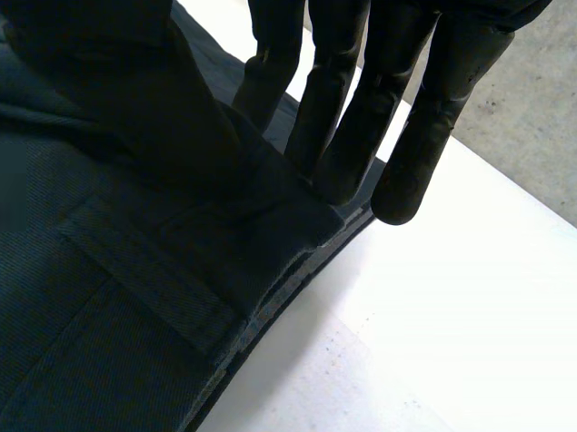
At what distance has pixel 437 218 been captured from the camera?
0.341 m

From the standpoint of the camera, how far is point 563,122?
0.543m

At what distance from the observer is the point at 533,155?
577mm

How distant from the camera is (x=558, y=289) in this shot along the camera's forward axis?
1.192 feet

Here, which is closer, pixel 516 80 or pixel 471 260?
pixel 471 260

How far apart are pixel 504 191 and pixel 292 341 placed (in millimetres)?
486

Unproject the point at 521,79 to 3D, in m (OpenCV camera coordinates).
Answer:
(0.362, -0.213, 0.554)

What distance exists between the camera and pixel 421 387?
7.51 inches

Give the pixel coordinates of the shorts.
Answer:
(107, 299)

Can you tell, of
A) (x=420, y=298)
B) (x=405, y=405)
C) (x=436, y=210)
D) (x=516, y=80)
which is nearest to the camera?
(x=405, y=405)

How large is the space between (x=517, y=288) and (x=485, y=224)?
0.298 feet

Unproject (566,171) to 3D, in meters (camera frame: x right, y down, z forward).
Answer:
(0.437, -0.071, 0.561)

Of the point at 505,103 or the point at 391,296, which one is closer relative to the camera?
the point at 391,296

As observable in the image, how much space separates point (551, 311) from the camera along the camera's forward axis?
0.318m

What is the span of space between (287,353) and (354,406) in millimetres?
39

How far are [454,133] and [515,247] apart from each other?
0.303 meters

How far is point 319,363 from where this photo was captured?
0.173 meters

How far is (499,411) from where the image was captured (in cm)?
20.5
